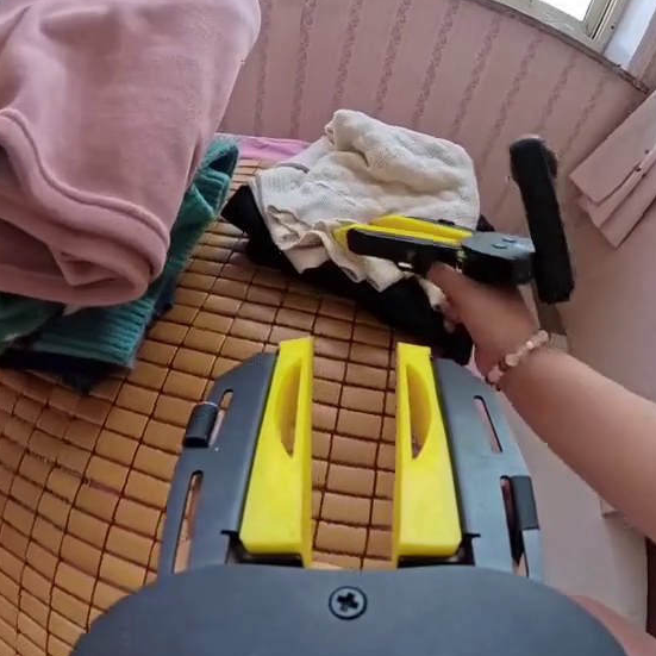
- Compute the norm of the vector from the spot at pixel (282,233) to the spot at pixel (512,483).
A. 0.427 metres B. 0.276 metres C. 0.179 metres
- B.
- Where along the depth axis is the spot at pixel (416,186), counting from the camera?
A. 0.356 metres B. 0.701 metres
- A.
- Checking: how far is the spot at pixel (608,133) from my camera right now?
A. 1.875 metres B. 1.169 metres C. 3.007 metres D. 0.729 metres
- D.
